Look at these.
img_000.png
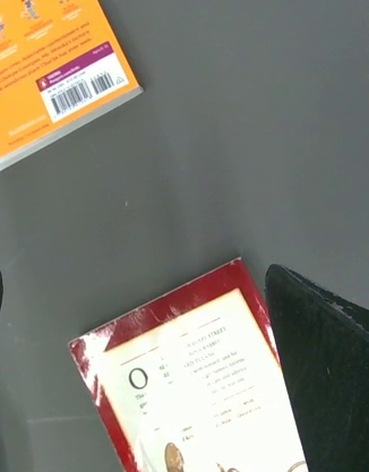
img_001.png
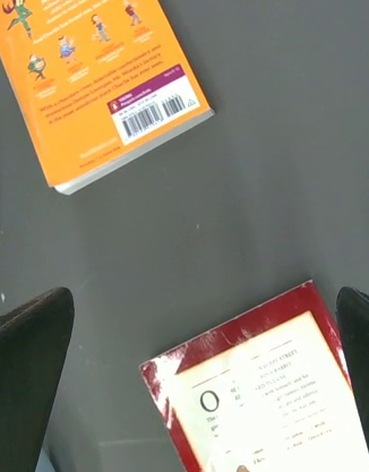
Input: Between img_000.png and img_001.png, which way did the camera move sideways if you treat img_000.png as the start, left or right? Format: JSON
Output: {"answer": "left"}
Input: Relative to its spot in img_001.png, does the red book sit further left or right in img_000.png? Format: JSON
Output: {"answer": "left"}
